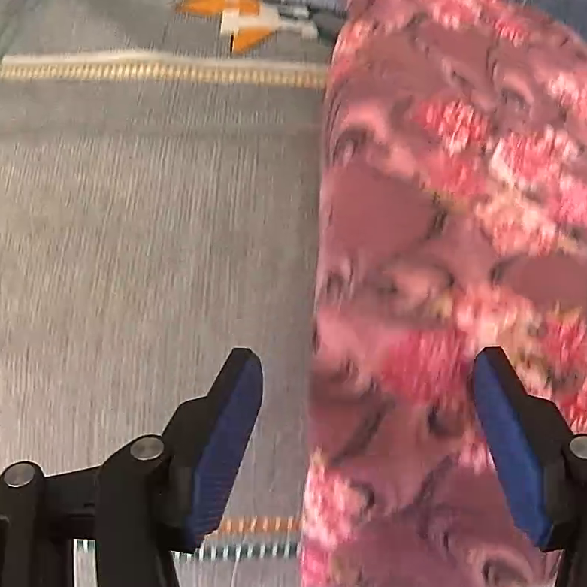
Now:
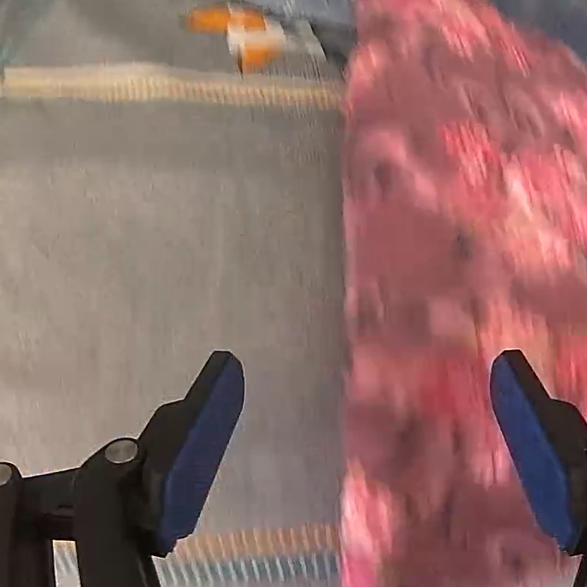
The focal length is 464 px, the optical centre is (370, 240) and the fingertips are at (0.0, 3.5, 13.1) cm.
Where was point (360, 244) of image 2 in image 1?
[333, 220]
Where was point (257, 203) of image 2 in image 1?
[237, 180]
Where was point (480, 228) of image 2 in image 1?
[460, 205]
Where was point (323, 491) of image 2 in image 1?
[285, 473]
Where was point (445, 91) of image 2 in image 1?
[429, 67]
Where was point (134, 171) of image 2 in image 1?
[119, 150]
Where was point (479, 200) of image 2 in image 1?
[459, 176]
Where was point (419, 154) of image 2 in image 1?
[398, 129]
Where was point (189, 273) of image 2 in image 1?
[165, 248]
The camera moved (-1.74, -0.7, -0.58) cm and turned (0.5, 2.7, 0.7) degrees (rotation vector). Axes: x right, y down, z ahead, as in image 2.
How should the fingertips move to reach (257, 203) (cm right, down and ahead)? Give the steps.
In image 1: (237, 180)
Lens distortion: small
Corrected for the turn = (237, 180) rotated by (-0.5, -2.7, -0.7) degrees = (212, 185)
Disparity in x = 212 − 257 = -45 px
Pixels from centre = 212 − 370 = -158 px
Depth = (focal length × move right − pixels from centre × move ahead) ÷ disparity = (464 × (-1.74) − (-158) × (-0.58)) ÷ (-45) = (-807.36 − 91.64) ÷ (-45) = -899 ÷ (-45) = 20.0 cm
Right of the camera ≈ -5.0 cm
Down from the camera ≈ -1.7 cm
From the fingertips = (right, down, depth) − fingertips = (-5.0, -1.7, 20.0) − (0.0, 3.5, 13.1) = (-5.0, -5.2, 6.9) cm
Is that point where the fingertips would close? no
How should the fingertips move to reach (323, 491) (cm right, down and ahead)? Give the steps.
In image 1: (285, 473)
Lens distortion: large, but it mostly cancels out here
Corrected for the turn = (285, 473) rotated by (-0.5, -2.7, -0.7) degrees = (265, 482)
Disparity in x = 265 − 323 = -58 px
Pixels from centre = 265 − 370 = -105 px
Depth = (focal length × move right − pixels from centre × move ahead) ÷ disparity = (464 × (-1.74) − (-105) × (-0.58)) ÷ (-58) = (-807.36 − 60.9) ÷ (-58) = -868.26 ÷ (-58) = 15.0 cm
Right of the camera ≈ -1.7 cm
Down from the camera ≈ 9.1 cm
From the fingertips = (right, down, depth) − fingertips = (-1.7, 9.1, 15.0) − (0.0, 3.5, 13.1) = (-1.7, 5.6, 1.9) cm
Is that point where the fingertips would close? no
